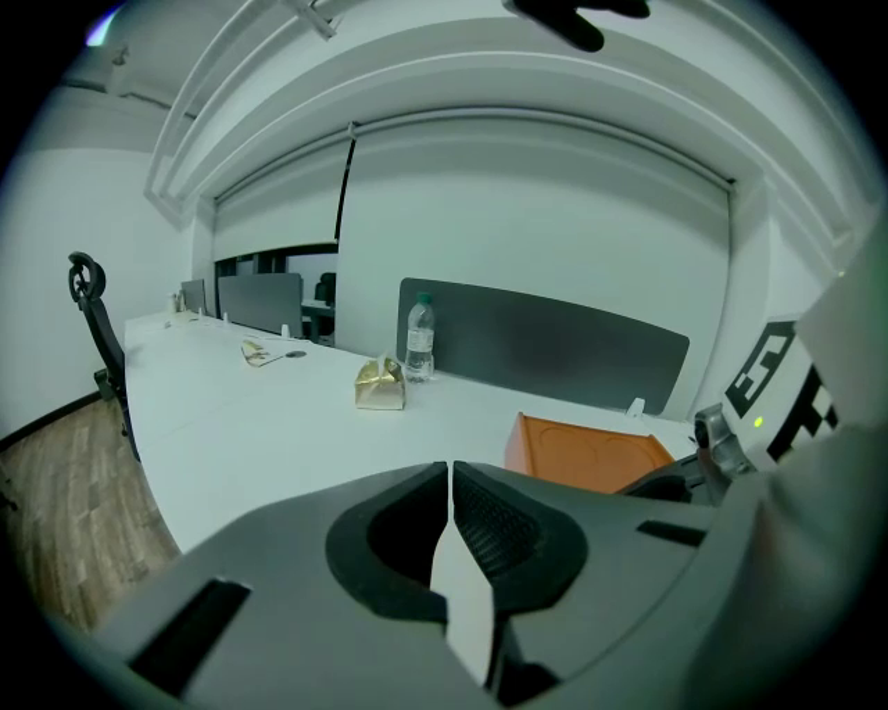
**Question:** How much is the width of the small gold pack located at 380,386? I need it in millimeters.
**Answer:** 91 mm.

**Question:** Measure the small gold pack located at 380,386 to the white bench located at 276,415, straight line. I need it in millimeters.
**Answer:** 204 mm.

